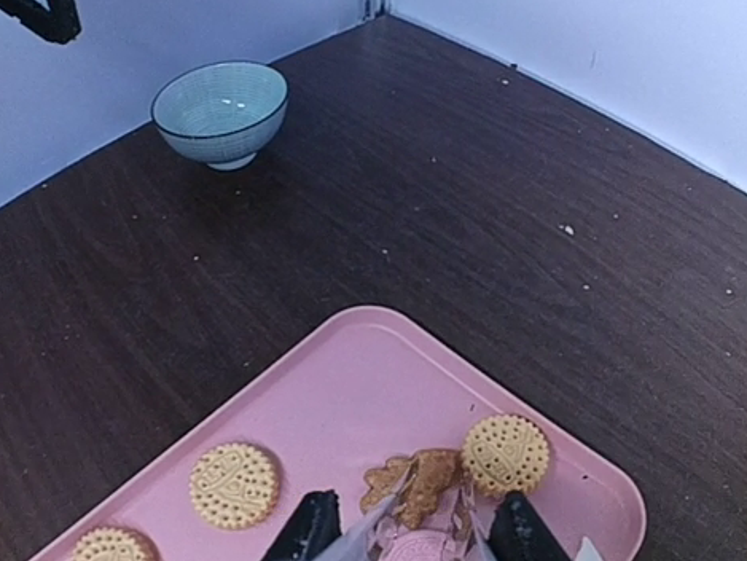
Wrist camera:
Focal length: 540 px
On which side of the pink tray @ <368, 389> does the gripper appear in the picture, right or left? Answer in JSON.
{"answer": "right"}
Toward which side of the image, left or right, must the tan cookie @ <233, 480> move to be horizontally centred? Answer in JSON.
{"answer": "right"}
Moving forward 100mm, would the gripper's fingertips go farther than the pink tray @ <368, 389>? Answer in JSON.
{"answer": false}
